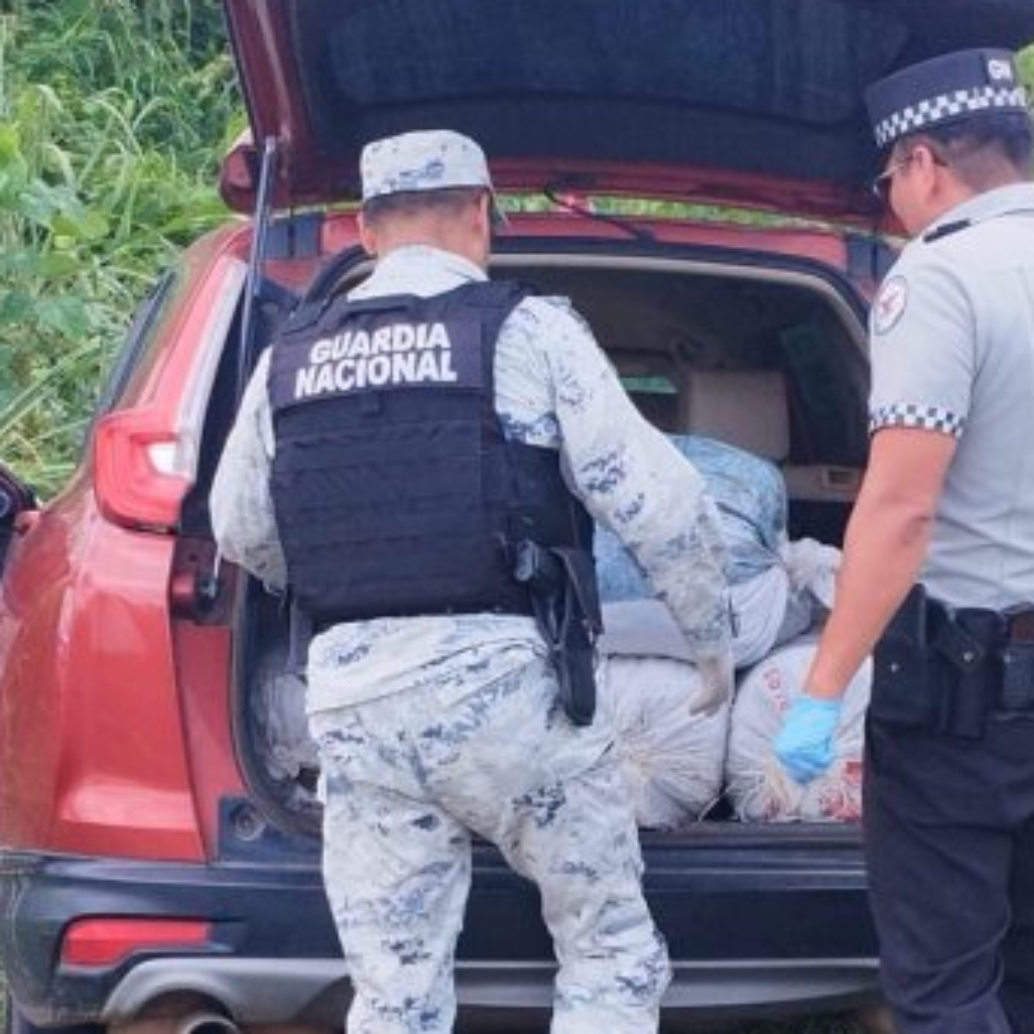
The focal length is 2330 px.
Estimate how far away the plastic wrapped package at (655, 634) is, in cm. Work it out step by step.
Endpoints: (601, 650), (817, 604)
Real size ~ 34.7 cm
Size in pixels = sqrt((817 - 601)**2 + (650 - 604)**2) = 221 px
Depth = focal length * real size / size in pixels = 2330 * 34.7 / 221 = 365.8 cm
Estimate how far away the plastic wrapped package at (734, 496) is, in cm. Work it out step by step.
Endpoints: (594, 536), (788, 538)
Real size ~ 32.1 cm
Size in pixels = sqrt((788 - 594)**2 + (538 - 536)**2) = 194 px
Depth = focal length * real size / size in pixels = 2330 * 32.1 / 194 = 385.5 cm
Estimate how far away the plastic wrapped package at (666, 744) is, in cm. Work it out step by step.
Endpoints: (664, 659), (664, 830)
Real size ~ 25.3 cm
Size in pixels = 830 - 659 = 171 px
Depth = focal length * real size / size in pixels = 2330 * 25.3 / 171 = 344.7 cm
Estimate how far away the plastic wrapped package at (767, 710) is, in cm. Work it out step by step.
Endpoints: (805, 640), (805, 823)
Real size ~ 27.1 cm
Size in pixels = 823 - 640 = 183 px
Depth = focal length * real size / size in pixels = 2330 * 27.1 / 183 = 345.0 cm
